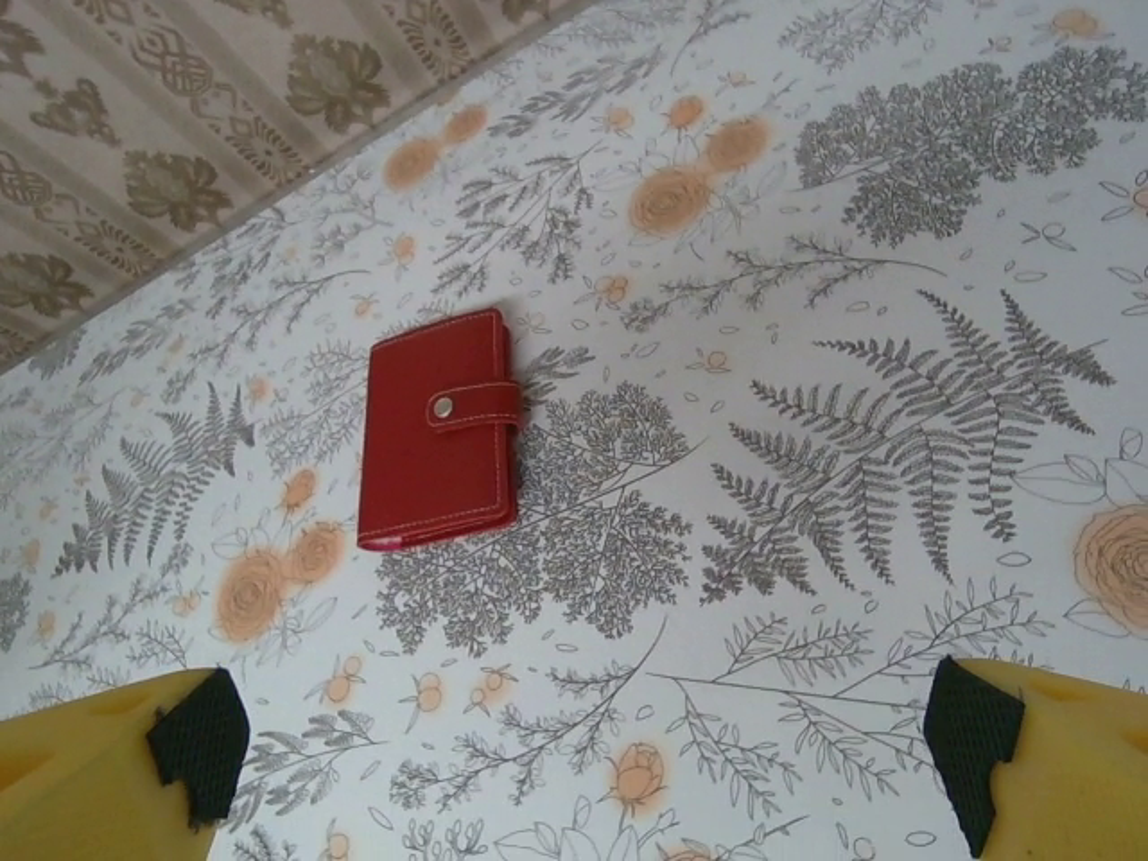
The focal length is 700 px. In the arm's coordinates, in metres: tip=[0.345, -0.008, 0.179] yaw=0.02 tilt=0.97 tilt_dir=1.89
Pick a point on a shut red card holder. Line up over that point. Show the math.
Shut red card holder: pixel (440, 431)
Where the gripper would land: (787, 745)
Offset right in the picture ≈ -0.126 m
Offset up in the picture ≈ 0.132 m
Picture right, in the arm's axes = (cos(yaw), sin(yaw)) = (cos(0.02), sin(0.02)) = (1.000, 0.020)
Picture up, in the arm's axes = (-sin(yaw), cos(yaw)) = (-0.020, 1.000)
Move = offset right * picture right + offset up * picture up = -0.126 * (1.000, 0.020) + 0.132 * (-0.020, 1.000) = (-0.129, 0.129) m
New position = tip + move = (0.345, -0.008) + (-0.129, 0.129) = (0.216, 0.121) m
Distance to move = sqrt((-0.129)^2 + 0.129^2) = 0.182 m
Already lined up (within 0.02 m)? 0.182 >= 0.02, so no
